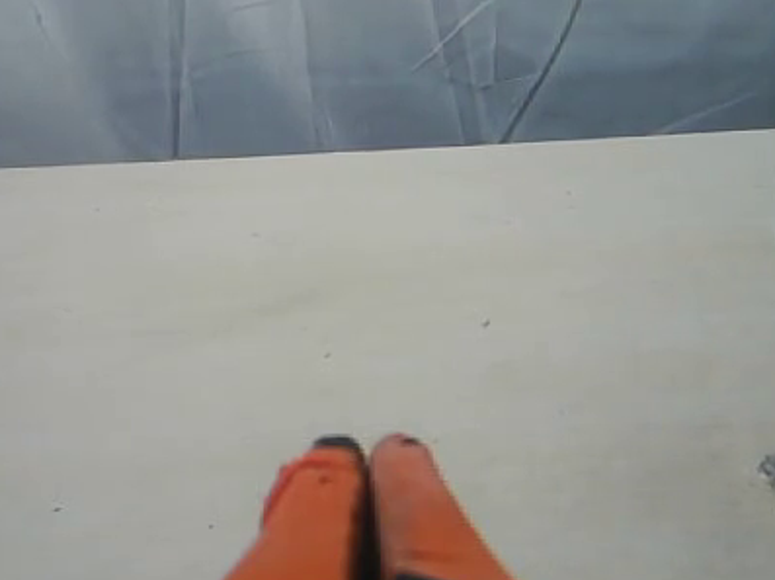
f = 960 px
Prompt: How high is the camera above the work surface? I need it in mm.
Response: 283mm

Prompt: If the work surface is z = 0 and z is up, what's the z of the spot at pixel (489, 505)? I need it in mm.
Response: 0mm

